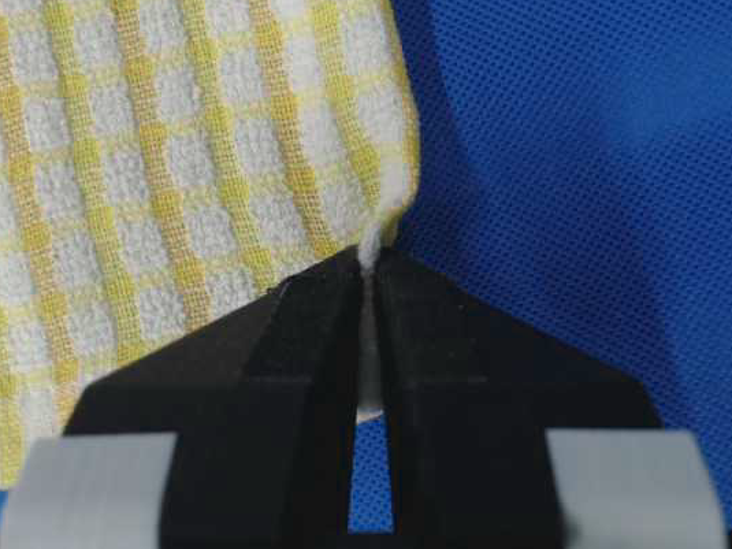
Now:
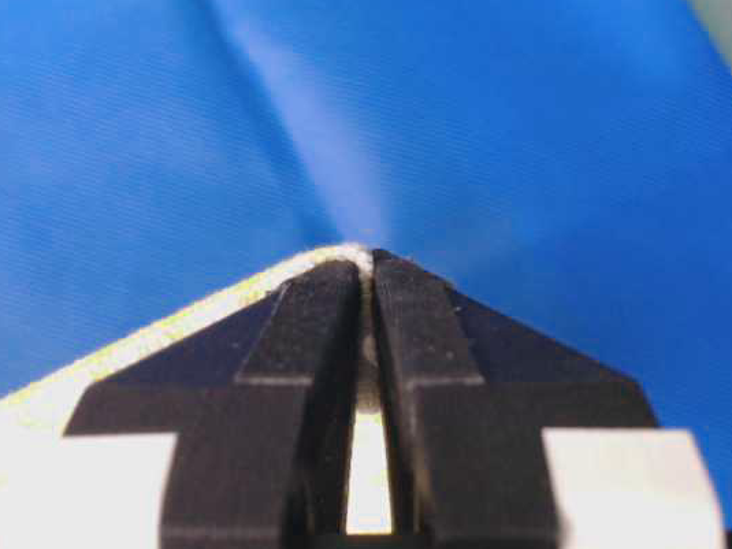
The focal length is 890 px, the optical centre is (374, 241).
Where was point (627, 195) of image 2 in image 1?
out of view
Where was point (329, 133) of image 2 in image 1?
out of view
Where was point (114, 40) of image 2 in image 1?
out of view
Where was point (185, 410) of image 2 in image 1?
on the gripper
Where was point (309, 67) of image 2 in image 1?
out of view
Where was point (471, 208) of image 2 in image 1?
out of view
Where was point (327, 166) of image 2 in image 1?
out of view
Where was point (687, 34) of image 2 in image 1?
out of view
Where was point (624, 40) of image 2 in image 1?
out of view
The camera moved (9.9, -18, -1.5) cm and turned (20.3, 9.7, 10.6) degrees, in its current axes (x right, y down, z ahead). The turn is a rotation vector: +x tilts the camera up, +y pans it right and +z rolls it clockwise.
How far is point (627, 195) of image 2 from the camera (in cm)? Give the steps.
In image 1: out of view, so can't triangulate
Depth by eye ~ 24.2 cm
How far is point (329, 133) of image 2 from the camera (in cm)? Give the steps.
In image 1: out of view, so can't triangulate
Depth by eye ~ 24.6 cm
